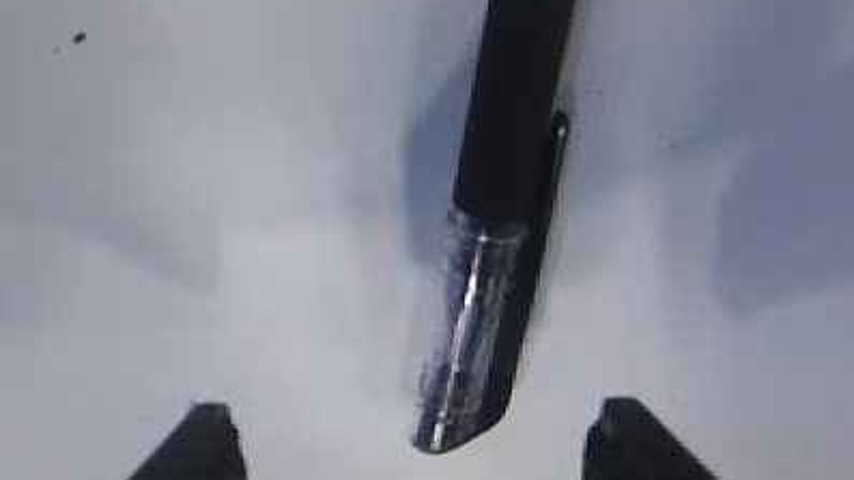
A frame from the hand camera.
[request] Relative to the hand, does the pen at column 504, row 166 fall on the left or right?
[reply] Right.
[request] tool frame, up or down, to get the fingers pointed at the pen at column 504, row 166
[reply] Up.
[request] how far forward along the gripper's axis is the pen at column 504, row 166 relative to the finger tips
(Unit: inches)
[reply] Approximately 0.8 inches.
